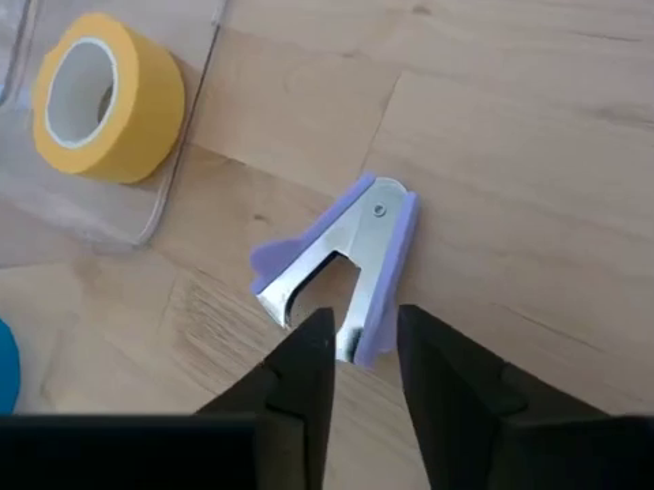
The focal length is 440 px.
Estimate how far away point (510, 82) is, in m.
0.13
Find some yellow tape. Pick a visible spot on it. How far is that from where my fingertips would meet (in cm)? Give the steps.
Where the fingertips would meet: pixel (364, 323), depth ~ 10.9 cm
Yellow tape: pixel (106, 67), depth ~ 17.6 cm
Ahead = object depth - fingertip depth = 17.6 - 10.9 = 6.7 cm
Right of the fingertips ~ -9.7 cm
Down from the fingertips ~ -9.1 cm
Distance = sqrt(ahead**2 + right**2 + down**2) = sqrt(6.7**2 + (-9.7)**2 + (-9.1)**2) = 14.9 cm
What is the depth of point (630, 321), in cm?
11.1
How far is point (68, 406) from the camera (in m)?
0.20
